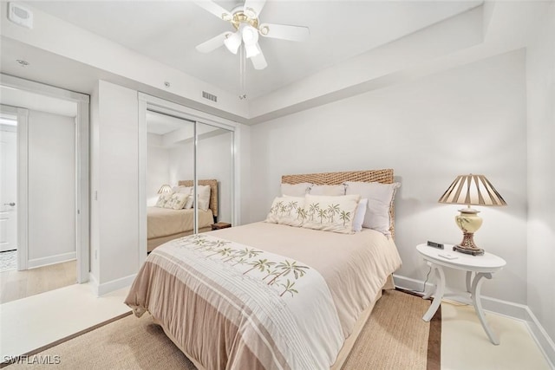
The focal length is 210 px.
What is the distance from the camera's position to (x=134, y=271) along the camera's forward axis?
8.30 ft

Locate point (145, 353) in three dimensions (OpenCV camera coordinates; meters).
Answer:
(-0.91, 1.16, 1.46)

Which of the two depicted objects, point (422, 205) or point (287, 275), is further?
point (422, 205)

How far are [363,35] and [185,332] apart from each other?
9.38 feet

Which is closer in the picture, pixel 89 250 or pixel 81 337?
pixel 81 337

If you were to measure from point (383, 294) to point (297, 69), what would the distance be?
9.26 feet

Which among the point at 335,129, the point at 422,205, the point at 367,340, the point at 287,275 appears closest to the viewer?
the point at 287,275

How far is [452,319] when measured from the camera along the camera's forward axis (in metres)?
1.83

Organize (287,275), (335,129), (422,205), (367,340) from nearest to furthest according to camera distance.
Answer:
(287,275), (367,340), (422,205), (335,129)

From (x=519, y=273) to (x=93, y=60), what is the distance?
170 inches

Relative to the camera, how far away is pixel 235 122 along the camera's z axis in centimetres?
383

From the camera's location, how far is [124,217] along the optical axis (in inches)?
95.6

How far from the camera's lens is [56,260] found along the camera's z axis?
3.05m

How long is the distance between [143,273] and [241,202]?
2.31 meters

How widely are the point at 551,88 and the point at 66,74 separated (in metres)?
4.04

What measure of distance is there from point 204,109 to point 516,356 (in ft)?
13.1

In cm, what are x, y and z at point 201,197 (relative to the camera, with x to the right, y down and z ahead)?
(-120, 19, 335)

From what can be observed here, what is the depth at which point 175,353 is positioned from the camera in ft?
4.78

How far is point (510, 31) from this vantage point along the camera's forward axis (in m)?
1.65

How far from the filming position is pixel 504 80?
6.24ft

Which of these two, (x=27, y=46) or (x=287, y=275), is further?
(x=27, y=46)

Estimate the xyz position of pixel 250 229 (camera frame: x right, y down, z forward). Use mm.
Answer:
(-297, 481, 2301)

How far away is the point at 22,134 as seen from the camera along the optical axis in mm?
2748
